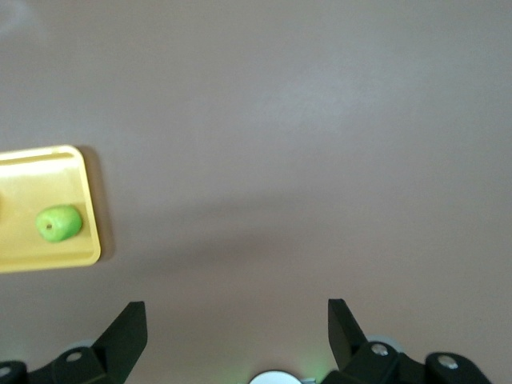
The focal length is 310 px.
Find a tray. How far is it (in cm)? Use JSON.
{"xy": [42, 178], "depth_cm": 68.0}
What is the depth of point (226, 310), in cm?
70.7
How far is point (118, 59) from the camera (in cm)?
63.1
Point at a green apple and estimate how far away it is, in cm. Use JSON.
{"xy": [58, 223], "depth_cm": 62.6}
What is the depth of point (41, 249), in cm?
70.9
